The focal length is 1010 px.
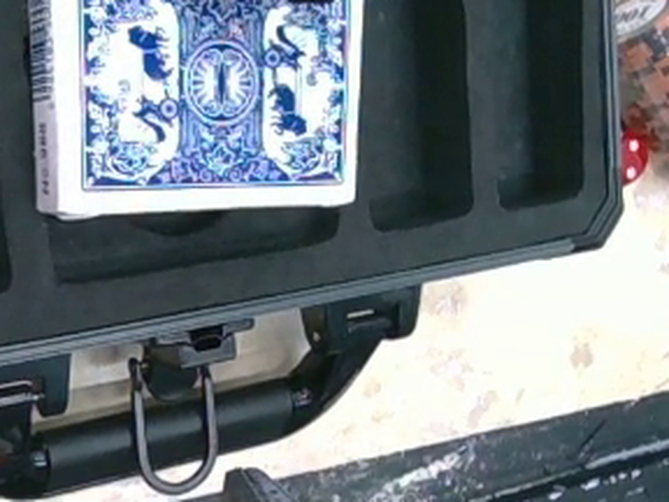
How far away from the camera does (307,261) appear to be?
1.003ft

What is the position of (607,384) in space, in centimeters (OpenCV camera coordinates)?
(11.3, 5.8, 46.4)

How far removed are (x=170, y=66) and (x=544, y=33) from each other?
165mm

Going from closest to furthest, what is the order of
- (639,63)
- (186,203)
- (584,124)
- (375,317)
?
(186,203) → (375,317) → (584,124) → (639,63)

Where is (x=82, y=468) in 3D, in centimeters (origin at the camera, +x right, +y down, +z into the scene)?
(-7.8, 6.8, 30.3)

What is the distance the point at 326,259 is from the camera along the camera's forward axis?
12.19 inches

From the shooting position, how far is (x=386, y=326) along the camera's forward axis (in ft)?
1.098

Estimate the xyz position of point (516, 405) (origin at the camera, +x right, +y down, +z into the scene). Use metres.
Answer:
(0.072, 0.064, 0.436)

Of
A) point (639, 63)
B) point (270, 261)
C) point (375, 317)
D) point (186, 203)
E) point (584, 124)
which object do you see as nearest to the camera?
point (186, 203)

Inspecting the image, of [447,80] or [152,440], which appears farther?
[447,80]

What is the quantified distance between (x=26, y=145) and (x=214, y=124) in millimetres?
50

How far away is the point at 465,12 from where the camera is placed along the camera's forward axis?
33.9 cm

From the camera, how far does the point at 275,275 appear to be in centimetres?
29.9

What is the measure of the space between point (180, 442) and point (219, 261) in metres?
0.070

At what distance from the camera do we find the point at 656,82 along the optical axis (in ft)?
1.388

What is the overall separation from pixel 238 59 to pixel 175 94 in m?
0.020

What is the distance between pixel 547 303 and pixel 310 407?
0.134m

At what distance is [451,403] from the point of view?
16.38 inches

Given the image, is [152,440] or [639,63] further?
[639,63]

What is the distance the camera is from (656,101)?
427 millimetres

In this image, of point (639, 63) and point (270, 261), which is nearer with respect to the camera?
point (270, 261)

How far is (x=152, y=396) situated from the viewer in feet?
1.040
